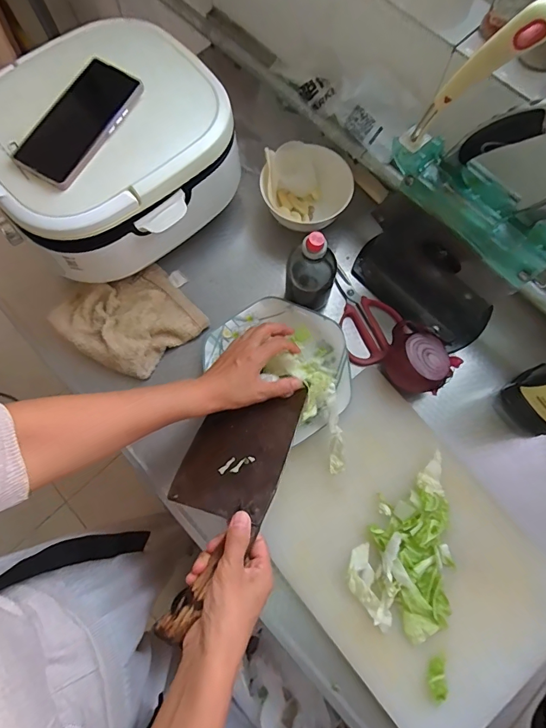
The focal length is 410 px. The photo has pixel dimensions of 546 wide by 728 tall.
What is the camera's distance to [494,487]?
1.935ft

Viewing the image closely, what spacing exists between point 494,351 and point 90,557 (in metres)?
0.624

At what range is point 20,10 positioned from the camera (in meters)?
1.028

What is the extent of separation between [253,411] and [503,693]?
0.445 metres

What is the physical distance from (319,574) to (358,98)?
618 millimetres

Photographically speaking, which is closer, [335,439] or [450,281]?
[335,439]

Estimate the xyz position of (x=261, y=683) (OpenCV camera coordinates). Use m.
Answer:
(-0.016, 0.461, 0.593)

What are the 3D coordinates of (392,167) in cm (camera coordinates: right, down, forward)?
(16.0, -26.4, 55.2)

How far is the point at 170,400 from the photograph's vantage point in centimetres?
44.0

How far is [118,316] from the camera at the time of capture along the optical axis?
1.970 feet

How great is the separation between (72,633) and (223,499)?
18.5 centimetres

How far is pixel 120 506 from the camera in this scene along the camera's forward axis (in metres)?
1.363

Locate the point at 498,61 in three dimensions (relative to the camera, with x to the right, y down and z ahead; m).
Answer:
(0.187, -0.251, 0.341)

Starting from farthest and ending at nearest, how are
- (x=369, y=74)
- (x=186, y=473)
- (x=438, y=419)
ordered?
(x=438, y=419) > (x=369, y=74) > (x=186, y=473)

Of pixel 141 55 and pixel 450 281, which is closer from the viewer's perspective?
pixel 141 55

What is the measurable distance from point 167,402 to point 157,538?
1.640 feet

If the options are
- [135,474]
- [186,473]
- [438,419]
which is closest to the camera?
[186,473]

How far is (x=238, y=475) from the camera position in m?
0.455

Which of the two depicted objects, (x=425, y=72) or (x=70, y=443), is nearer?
(x=70, y=443)

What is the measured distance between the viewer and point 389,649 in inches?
19.41

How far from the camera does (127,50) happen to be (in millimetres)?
532

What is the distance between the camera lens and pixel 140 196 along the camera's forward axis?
49.4 centimetres

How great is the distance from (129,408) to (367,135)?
464mm
